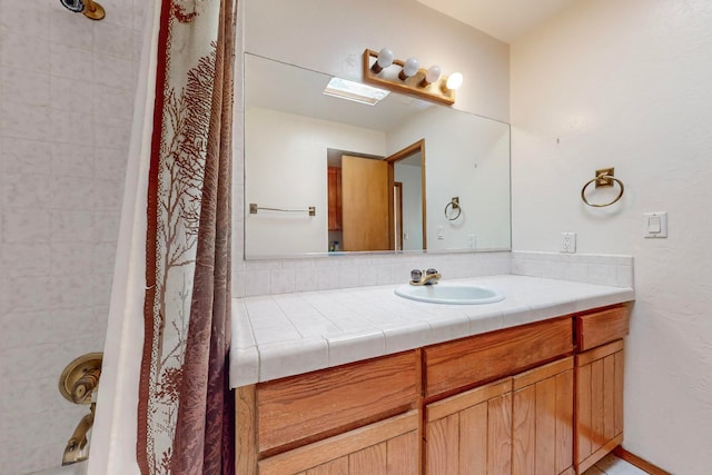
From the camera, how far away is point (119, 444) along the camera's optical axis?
45 cm

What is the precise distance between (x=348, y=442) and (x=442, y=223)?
1228 millimetres

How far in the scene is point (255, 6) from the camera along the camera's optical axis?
113 centimetres

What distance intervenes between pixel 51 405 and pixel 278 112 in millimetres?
1239

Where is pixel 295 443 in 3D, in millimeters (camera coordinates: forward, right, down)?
(630, -137, 466)

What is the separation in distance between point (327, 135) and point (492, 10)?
1.19 metres

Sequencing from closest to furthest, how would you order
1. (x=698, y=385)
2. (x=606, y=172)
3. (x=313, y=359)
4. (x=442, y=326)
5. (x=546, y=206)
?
(x=313, y=359) < (x=442, y=326) < (x=698, y=385) < (x=606, y=172) < (x=546, y=206)

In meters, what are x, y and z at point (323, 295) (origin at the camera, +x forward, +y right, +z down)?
(1.15, -0.14, 0.24)

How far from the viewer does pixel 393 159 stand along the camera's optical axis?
4.83 feet

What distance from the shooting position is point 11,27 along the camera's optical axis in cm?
79

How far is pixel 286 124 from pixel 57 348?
1088 millimetres

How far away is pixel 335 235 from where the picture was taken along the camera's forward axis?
4.27 ft

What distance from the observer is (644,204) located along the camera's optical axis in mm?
1234

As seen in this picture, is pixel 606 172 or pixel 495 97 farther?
pixel 495 97

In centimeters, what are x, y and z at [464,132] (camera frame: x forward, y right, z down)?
(170, 66, -64)

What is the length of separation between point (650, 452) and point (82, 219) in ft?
7.86

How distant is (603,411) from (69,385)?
6.53ft

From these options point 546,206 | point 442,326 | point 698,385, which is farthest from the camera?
point 546,206

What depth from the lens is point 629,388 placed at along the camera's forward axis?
4.23ft

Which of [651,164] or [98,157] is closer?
[98,157]

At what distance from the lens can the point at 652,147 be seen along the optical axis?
121 cm

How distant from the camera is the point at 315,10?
125 centimetres

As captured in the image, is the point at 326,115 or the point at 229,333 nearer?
the point at 229,333
